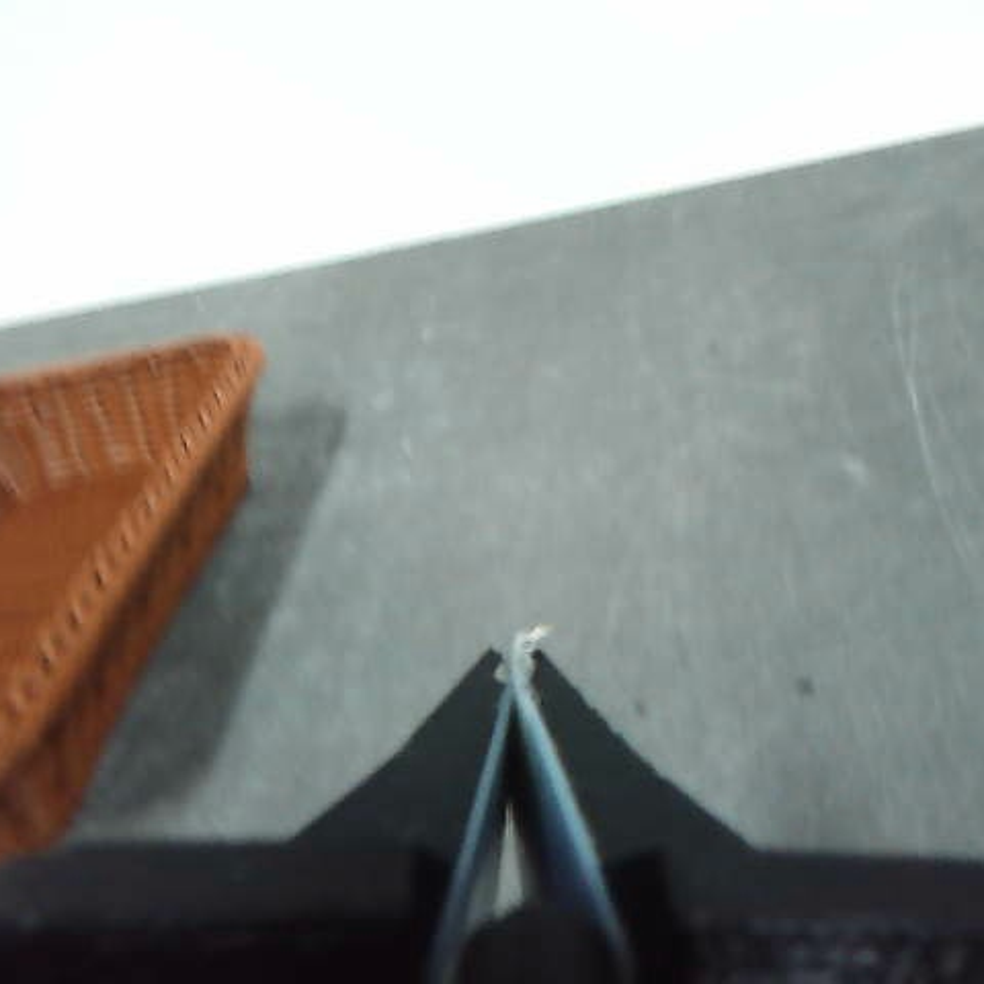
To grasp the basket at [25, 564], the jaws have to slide left.
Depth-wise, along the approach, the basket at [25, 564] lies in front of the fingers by eleven inches.
